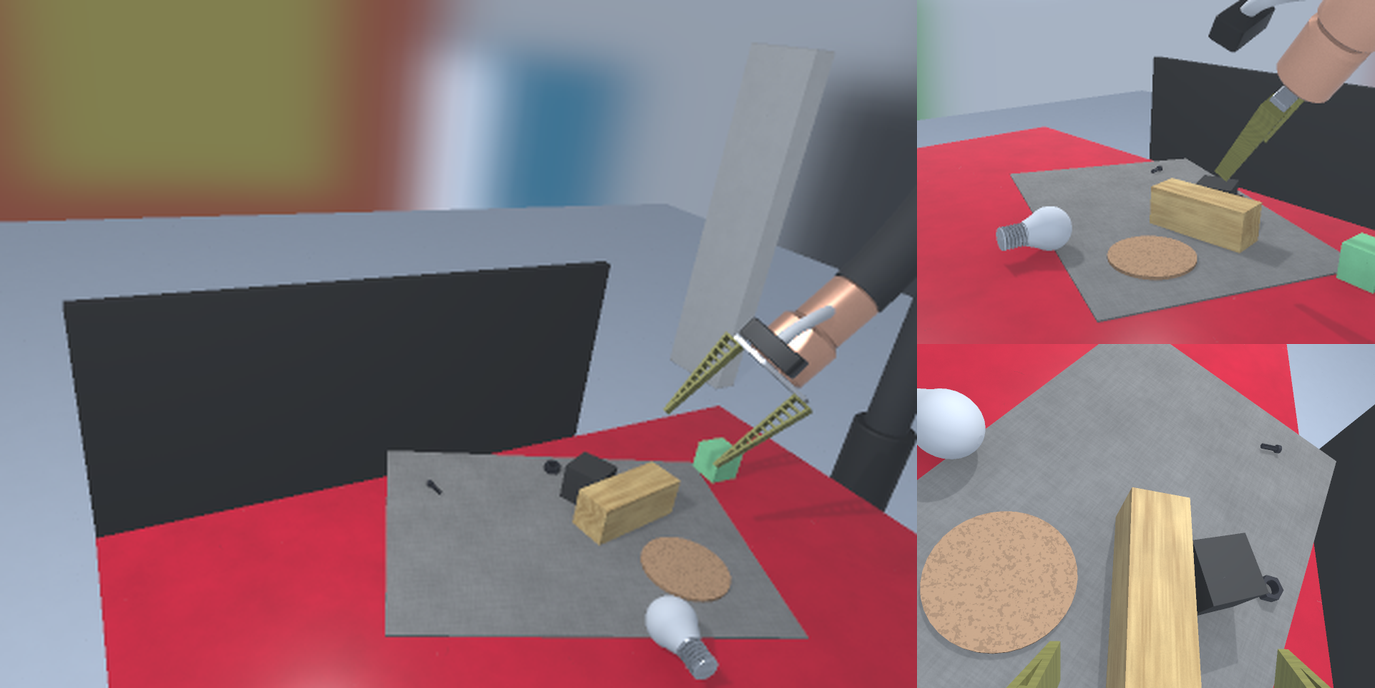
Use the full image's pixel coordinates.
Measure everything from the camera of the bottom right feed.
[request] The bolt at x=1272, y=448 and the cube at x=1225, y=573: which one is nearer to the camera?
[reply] the cube
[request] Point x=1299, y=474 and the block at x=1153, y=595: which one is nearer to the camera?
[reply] the block at x=1153, y=595
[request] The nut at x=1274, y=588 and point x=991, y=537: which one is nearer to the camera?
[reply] point x=991, y=537
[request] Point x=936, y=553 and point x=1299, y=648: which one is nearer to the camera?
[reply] point x=936, y=553
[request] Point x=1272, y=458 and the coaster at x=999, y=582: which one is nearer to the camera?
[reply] the coaster at x=999, y=582
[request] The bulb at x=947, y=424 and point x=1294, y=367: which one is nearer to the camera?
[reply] the bulb at x=947, y=424
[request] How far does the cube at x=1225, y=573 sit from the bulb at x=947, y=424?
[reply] ~210 millimeters
